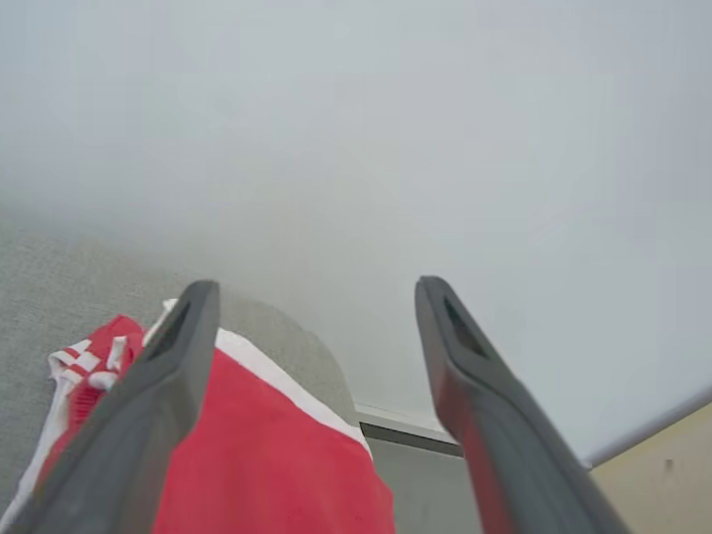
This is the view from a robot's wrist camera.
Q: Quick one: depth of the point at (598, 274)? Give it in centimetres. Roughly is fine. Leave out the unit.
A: 57
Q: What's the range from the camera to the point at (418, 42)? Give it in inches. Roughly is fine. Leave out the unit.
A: 15
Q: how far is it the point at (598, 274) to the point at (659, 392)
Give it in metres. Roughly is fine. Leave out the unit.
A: 0.30
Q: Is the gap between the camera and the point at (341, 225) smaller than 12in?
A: Nope
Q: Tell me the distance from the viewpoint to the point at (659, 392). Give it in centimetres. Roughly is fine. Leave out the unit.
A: 73
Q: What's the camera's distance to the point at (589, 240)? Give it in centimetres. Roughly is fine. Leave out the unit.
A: 54
